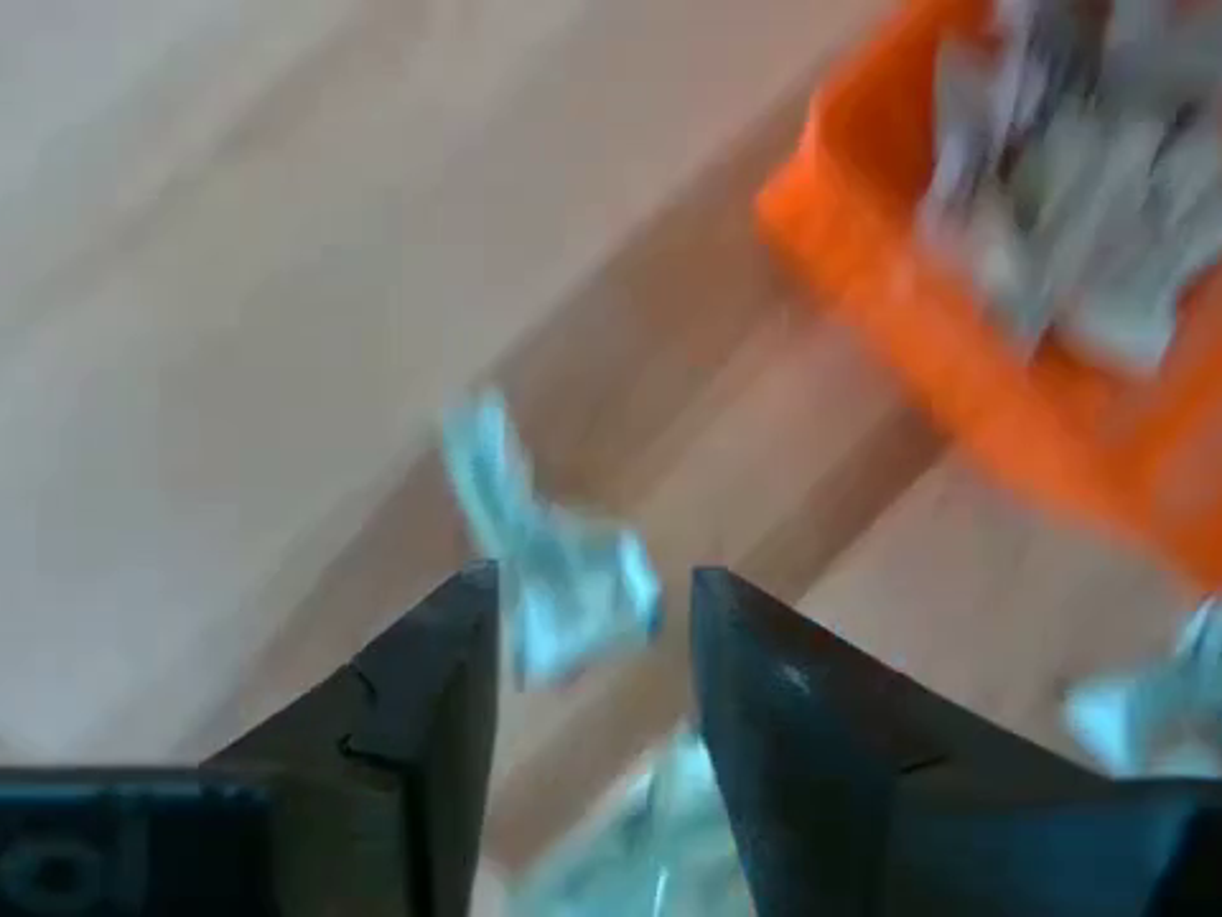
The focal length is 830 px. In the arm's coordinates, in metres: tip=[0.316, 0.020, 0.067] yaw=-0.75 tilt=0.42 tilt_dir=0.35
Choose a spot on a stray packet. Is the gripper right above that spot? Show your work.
Stray packet: at (571, 561)
Going straight down, the gripper lands at: (514, 564)
Error right in the picture ≈ 0.013 m
Error up in the picture ≈ 0.000 m
Picture right, in the arm's axes = (cos(yaw), sin(yaw)) = (cos(-0.75), sin(-0.75)) = (0.732, -0.682)
Picture up, in the arm's axes = (-sin(yaw), cos(yaw)) = (0.682, 0.732)
Move = error right · picture right + error up · picture up = 0.013 · (0.732, -0.682) + 0.000 · (0.682, 0.732) = (0.010, -0.009) m
Goal = tip + move = (0.316, 0.020) + (0.010, -0.009) = (0.326, 0.011) m
Distance to move = √(0.010² + (-0.009)²) = 0.013 m
Lined up (within 0.02 m)? 0.013 < 0.02, so yes
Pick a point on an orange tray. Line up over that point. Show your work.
Orange tray: at (1182, 457)
Going straight down, the gripper lands at: (514, 564)
Error right in the picture ≈ 0.130 m
Error up in the picture ≈ 0.022 m
Picture right, in the arm's axes = (cos(yaw), sin(yaw)) = (cos(-0.75), sin(-0.75)) = (0.732, -0.682)
Picture up, in the arm's axes = (-sin(yaw), cos(yaw)) = (0.682, 0.732)
Move = error right · picture right + error up · picture up = 0.130 · (0.732, -0.682) + 0.022 · (0.682, 0.732) = (0.110, -0.073) m
Goal = tip + move = (0.316, 0.020) + (0.110, -0.073) = (0.426, -0.053) m
Distance to move = √(0.110² + (-0.073)²) = 0.132 m
Already lined up (within 0.02 m)? 0.132 ≥ 0.02, so no
